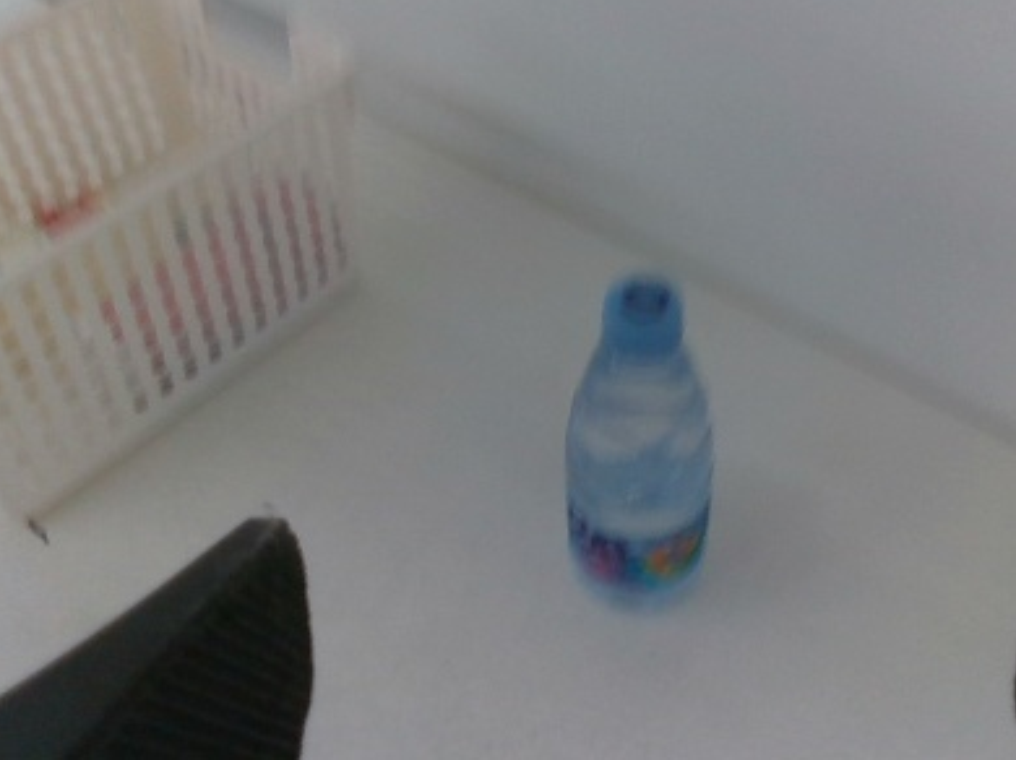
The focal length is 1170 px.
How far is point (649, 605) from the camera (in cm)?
54.3
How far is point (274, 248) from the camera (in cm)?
63.1
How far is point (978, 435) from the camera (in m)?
0.629
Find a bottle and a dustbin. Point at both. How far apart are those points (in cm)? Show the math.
Bottle: at (639, 448), depth ≈ 47.2 cm
Dustbin: at (82, 269), depth ≈ 52.2 cm
Gap in the image plane ≈ 25.5 cm
Depth gap = 52.2 − 47.2 = 5.0 cm
Total distance = √(gap in the image plane² + depth gap²) = √(25.5² + 5.0²) = 26.0 cm
